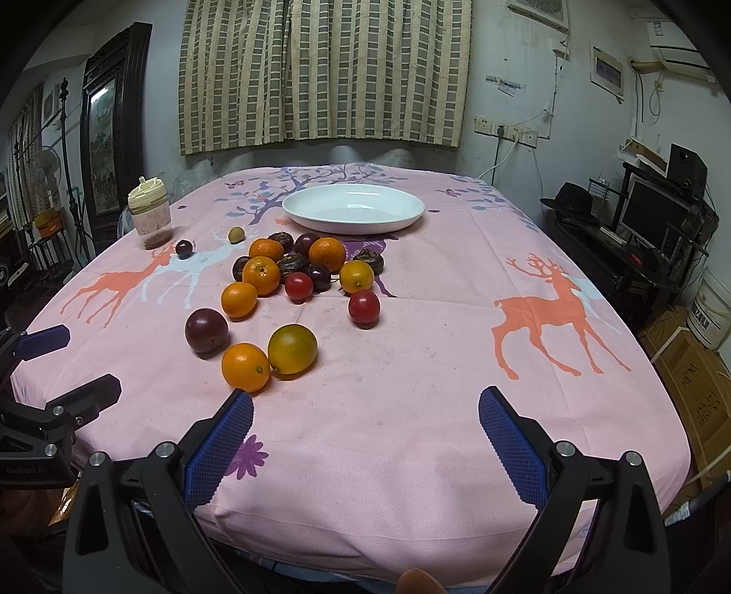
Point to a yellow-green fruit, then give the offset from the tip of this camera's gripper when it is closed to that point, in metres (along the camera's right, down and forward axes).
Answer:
(293,350), offset (-0.056, -0.008, 0.072)

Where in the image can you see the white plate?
(354, 220)

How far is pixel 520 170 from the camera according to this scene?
114.0 centimetres

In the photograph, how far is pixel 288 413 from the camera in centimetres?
17.7

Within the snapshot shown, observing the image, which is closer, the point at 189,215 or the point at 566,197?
the point at 189,215

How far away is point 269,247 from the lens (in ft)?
1.072

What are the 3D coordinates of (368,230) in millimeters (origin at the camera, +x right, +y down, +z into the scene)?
(2, -118, 399)

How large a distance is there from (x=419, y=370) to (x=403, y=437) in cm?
6.6

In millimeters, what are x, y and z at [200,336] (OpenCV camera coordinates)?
(-141, 21, 208)

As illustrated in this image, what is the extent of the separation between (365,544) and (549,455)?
4.29 inches

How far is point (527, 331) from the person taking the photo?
25.7 centimetres

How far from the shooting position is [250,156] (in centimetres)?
120.1

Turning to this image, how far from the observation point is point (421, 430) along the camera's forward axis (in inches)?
6.70

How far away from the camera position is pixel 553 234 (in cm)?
116.1

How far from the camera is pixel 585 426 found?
0.164 meters

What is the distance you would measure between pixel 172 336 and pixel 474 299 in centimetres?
32.9

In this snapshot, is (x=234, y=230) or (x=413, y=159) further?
(x=413, y=159)

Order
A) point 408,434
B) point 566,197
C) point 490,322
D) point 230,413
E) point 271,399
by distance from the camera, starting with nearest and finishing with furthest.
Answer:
point 230,413
point 408,434
point 271,399
point 490,322
point 566,197

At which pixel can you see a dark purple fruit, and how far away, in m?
(207,330), 0.211 m

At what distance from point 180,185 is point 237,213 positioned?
3.269 ft
